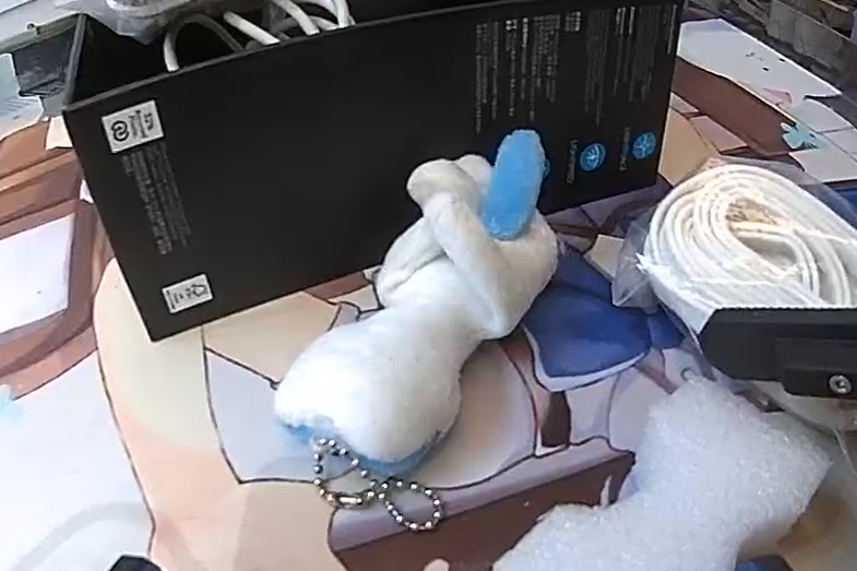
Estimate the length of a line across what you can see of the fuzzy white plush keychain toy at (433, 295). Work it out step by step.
Actual size ≈ 3.5 cm
Opposite edges: (382, 263), (500, 338)
Size in the image = √((500 − 382)² + (338 − 263)²) = 140 px
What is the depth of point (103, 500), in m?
0.14
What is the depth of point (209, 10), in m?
0.14
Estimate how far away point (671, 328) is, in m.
0.18
